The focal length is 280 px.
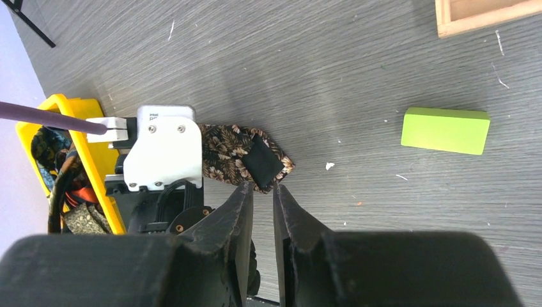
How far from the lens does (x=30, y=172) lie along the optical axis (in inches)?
23.26

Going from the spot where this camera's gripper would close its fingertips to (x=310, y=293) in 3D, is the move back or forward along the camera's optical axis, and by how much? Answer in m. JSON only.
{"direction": "back", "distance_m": 0.098}

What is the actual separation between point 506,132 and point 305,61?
0.160 metres

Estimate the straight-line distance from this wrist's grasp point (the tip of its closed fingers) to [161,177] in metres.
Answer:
0.096

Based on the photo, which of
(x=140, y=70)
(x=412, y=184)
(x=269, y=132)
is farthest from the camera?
(x=140, y=70)

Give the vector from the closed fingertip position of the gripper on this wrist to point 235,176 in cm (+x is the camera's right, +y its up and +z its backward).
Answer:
(-3.6, -0.5, -18.5)

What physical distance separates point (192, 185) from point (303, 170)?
11.9 centimetres

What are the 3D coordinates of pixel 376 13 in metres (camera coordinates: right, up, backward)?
(0.083, 0.109, -0.207)

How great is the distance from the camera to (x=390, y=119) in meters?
0.226

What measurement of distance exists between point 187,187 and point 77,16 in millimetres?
392

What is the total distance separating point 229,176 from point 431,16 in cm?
25.1

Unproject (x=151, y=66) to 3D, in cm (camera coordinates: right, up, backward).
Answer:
(-15.3, 11.9, -36.3)

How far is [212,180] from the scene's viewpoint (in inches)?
14.51

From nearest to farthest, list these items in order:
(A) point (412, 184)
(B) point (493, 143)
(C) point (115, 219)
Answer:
(B) point (493, 143)
(A) point (412, 184)
(C) point (115, 219)

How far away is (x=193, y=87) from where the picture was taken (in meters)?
0.335

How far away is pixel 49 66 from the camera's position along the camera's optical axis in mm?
517

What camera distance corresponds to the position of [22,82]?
583 mm

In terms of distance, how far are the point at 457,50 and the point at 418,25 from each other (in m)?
0.032

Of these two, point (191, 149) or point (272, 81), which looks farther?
point (272, 81)

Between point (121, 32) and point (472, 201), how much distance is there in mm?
444

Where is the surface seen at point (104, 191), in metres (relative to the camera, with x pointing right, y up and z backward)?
(-0.257, -0.055, -0.433)

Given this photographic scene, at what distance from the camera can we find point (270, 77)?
274 mm

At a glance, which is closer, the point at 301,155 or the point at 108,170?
the point at 301,155

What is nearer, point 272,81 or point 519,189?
point 519,189

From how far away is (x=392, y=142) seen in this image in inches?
9.11

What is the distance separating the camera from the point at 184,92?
34.5 cm

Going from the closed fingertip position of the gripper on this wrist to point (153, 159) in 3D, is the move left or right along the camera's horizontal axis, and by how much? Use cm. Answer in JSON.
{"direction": "left", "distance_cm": 7.8}
